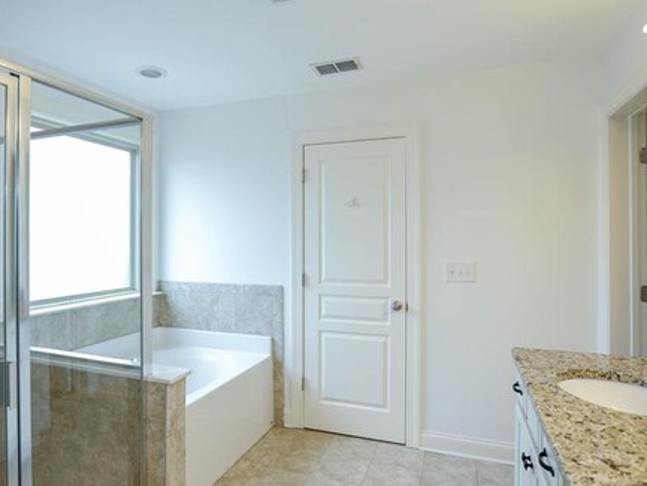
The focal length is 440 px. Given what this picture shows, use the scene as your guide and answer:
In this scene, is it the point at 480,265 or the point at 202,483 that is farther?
the point at 480,265

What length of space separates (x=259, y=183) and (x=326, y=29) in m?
1.34

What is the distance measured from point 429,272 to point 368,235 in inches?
18.1

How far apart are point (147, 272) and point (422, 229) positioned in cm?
179

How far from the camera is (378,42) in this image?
7.86ft

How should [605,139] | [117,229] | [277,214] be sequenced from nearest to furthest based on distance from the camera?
[117,229]
[605,139]
[277,214]

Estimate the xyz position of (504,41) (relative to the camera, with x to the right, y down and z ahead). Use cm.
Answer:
(96, -108, 247)

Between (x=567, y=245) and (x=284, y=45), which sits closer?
(x=284, y=45)

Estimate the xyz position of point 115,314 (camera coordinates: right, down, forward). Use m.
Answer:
(-1.07, 0.37, 2.17)

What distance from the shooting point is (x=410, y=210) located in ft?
9.76

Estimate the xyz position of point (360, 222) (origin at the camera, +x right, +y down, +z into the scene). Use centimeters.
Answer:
(24, -15, 307)

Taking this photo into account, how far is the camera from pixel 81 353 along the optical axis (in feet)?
6.22

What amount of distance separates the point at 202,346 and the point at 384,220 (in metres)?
1.66

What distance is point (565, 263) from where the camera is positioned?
2.78 metres

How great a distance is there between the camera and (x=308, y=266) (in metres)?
3.17

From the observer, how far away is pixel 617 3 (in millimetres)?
2126

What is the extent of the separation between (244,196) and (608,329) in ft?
7.83

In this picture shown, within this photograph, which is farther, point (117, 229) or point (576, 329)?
point (576, 329)

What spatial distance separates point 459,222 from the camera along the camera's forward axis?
115 inches

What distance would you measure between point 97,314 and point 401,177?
6.68 ft

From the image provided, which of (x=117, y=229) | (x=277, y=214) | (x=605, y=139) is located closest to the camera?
(x=117, y=229)

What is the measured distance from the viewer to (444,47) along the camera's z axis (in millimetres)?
2504

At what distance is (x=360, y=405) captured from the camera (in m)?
3.11
